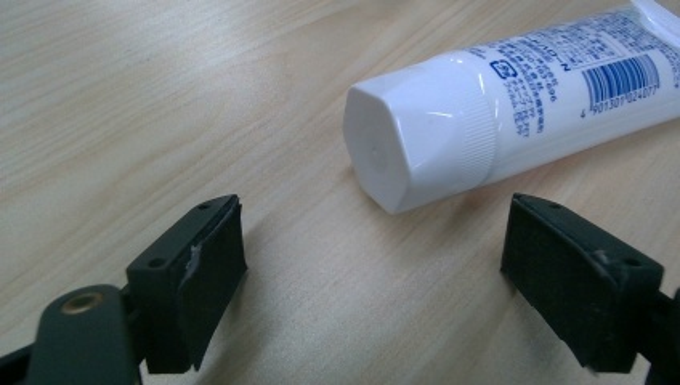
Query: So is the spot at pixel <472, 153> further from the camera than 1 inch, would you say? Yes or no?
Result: yes
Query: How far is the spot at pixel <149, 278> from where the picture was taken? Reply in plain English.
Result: The z-distance from the camera to the spot at pixel <149, 278> is 2.4 inches.
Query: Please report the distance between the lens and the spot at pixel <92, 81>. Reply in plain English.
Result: The distance between the lens and the spot at pixel <92, 81> is 5.6 inches.
